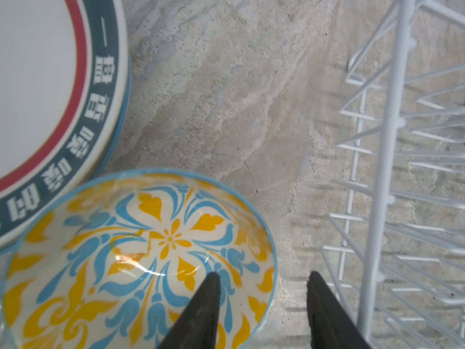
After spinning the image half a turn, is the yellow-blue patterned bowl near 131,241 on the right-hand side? yes
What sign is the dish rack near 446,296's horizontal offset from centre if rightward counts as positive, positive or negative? positive
